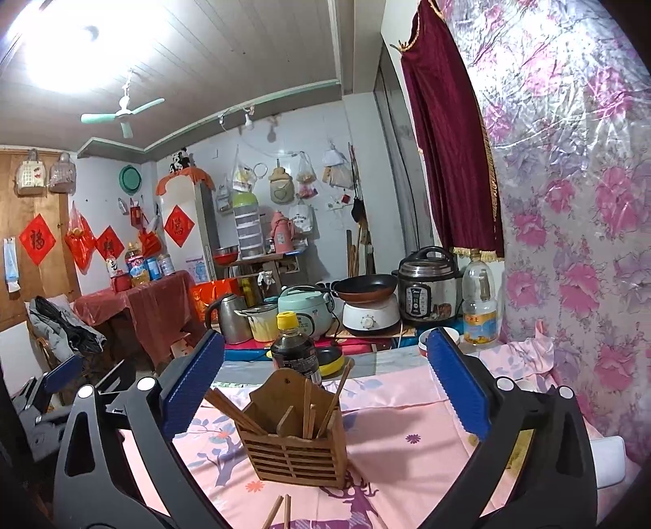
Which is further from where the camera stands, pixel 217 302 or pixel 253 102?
pixel 253 102

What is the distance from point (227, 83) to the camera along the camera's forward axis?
1.56 metres

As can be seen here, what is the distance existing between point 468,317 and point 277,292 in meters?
1.73

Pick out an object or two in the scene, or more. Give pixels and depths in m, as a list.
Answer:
- slatted wooden holder (294, 452): 0.271 m

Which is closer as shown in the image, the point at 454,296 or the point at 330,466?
the point at 330,466

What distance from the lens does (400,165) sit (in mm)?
2140

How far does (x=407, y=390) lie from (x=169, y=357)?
1.94 m

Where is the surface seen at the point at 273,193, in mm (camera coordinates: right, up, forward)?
(-531, 677, 2439)

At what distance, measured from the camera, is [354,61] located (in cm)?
148.5

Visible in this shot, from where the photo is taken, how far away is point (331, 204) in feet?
8.04

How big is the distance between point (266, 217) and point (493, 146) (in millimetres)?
2300

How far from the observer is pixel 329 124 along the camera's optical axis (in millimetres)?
2311

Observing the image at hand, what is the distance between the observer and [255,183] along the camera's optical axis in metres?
2.50

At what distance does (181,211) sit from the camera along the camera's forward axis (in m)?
2.26

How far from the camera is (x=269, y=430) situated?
0.33m

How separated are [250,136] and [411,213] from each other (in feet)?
6.15

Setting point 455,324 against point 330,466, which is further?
point 455,324

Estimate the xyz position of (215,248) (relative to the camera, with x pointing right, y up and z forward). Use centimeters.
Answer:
(-120.1, 13.4, 254.3)
